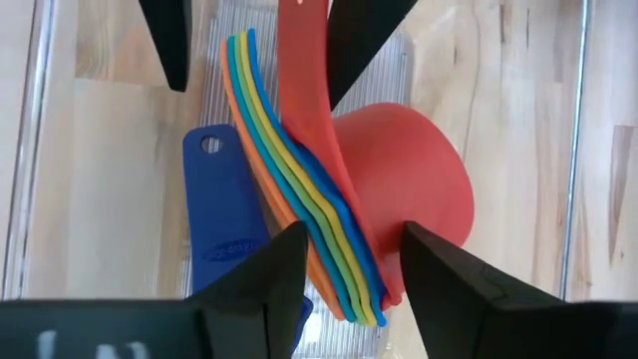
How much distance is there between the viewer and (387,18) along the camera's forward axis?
0.282ft

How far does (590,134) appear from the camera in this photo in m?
0.234

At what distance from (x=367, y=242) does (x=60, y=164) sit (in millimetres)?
155

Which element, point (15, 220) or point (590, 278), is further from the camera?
point (590, 278)

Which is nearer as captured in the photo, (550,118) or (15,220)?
(15,220)

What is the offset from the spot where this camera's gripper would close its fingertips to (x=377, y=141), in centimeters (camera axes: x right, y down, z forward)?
(0.8, -3.3, 0.1)

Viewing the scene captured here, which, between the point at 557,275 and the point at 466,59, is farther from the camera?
the point at 557,275

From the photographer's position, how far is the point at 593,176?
235mm

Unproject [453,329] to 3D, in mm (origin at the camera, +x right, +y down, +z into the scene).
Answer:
(28, 32, 69)

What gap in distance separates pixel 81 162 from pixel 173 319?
0.536 ft

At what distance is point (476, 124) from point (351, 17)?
15.6 cm

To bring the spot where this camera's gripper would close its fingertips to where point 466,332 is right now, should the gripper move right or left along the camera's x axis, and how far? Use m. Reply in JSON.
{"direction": "right", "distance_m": 0.018}

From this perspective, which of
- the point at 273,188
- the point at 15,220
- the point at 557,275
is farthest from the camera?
the point at 557,275

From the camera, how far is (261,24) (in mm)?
177

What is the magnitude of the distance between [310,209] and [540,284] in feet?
0.693

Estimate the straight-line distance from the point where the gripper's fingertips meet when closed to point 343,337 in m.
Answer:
0.111

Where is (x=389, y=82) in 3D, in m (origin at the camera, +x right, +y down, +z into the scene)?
(0.041, -0.061, 0.196)

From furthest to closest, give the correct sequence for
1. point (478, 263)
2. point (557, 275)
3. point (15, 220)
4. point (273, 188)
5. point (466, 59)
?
1. point (557, 275)
2. point (466, 59)
3. point (15, 220)
4. point (273, 188)
5. point (478, 263)

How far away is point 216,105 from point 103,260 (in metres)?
0.098

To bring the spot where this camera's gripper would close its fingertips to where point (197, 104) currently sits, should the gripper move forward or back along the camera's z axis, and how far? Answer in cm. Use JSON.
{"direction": "forward", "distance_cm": 6.1}

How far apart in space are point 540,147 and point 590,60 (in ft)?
0.257

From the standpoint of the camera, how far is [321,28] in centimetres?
8.7

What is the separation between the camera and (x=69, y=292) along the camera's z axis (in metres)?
0.157

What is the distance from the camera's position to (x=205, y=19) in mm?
170

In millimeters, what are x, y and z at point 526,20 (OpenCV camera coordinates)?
(141, -112, 219)

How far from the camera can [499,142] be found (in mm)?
216

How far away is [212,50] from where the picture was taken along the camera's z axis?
0.171 metres
